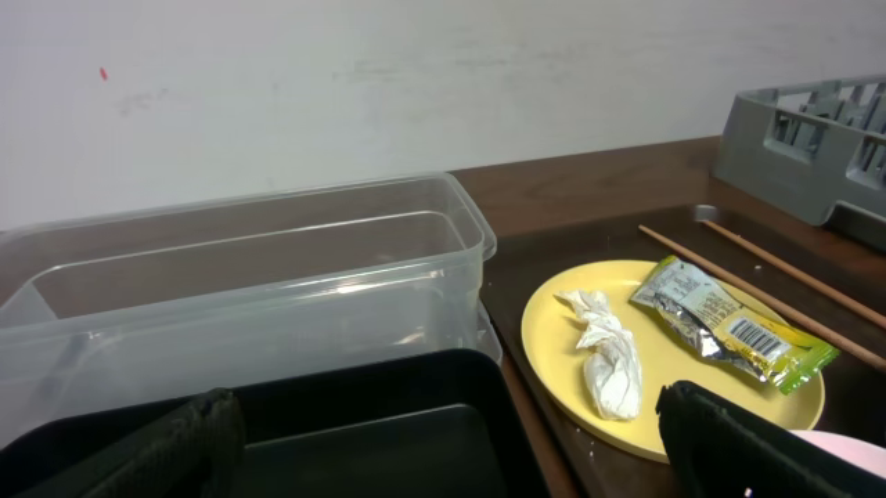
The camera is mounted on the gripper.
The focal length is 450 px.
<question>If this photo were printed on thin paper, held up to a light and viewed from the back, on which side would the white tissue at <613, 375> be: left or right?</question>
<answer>Left</answer>
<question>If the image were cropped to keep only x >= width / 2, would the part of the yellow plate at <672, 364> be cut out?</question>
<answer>No</answer>
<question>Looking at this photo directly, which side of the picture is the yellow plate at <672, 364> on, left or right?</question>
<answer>Right</answer>
